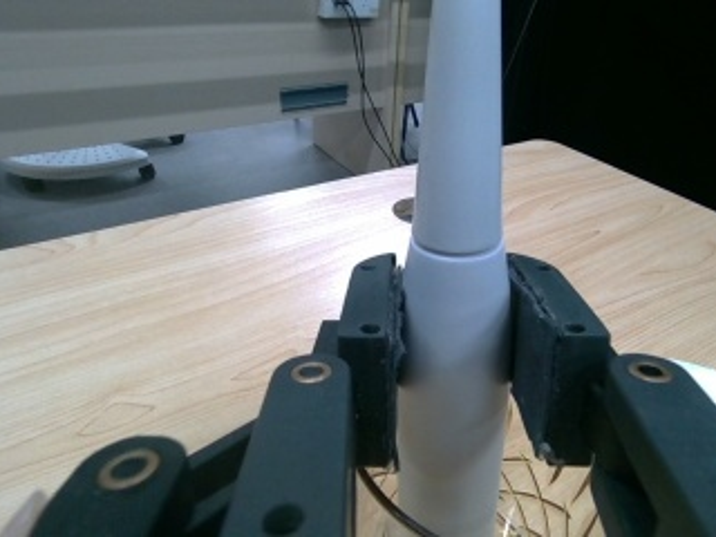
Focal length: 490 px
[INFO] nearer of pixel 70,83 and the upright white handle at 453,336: The upright white handle at 453,336.
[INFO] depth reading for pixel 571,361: 2.9 in.
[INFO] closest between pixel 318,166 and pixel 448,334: Pixel 448,334.
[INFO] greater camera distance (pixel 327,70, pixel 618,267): Pixel 327,70.
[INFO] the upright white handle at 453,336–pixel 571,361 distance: 0.9 in.
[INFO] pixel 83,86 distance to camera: 44.2 in.
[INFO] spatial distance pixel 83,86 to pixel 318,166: 33.7 in.
